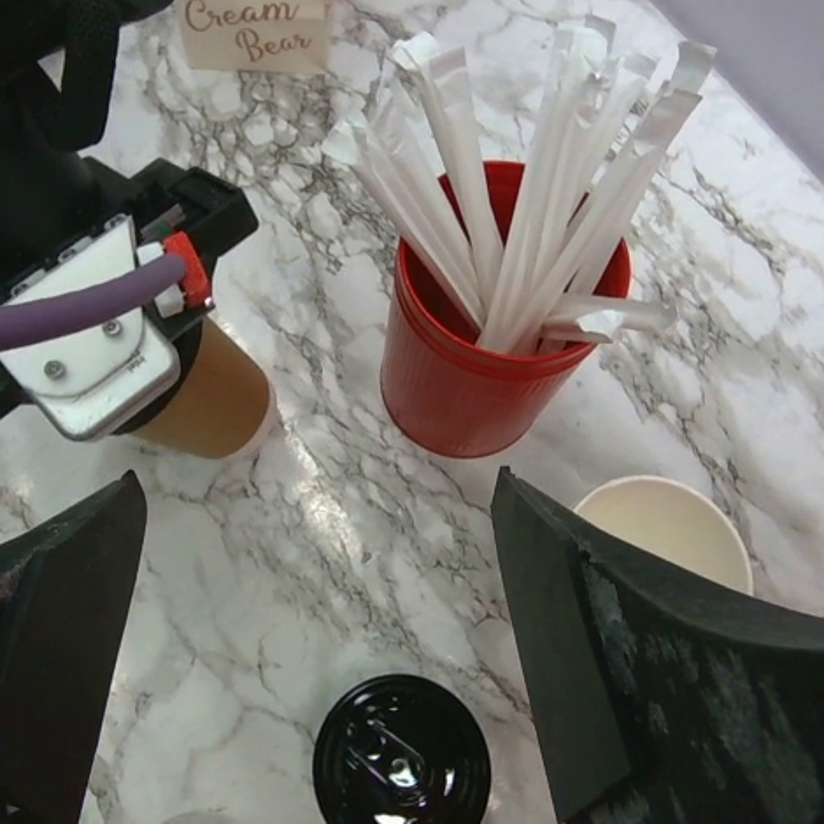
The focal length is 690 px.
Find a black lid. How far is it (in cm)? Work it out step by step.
Position in the image: (400, 754)
Opposite edges: (316, 749), (486, 749)
Apparent size = 486 − 316 = 170 px
Physical size ≈ 8.7 cm
Depth = focal length × physical size / apparent size = 690 × 8.7 / 170 = 35.3 cm
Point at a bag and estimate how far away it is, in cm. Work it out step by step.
Position in the image: (237, 25)
Opposite edges: (181, 28), (326, 28)
Apparent size = 326 − 181 = 145 px
Physical size ≈ 10.9 cm
Depth = focal length × physical size / apparent size = 690 × 10.9 / 145 = 51.9 cm
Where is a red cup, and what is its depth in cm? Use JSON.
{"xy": [463, 402], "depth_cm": 34.8}
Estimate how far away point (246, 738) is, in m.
0.38
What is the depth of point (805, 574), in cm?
41.1
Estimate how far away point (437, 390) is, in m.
0.35
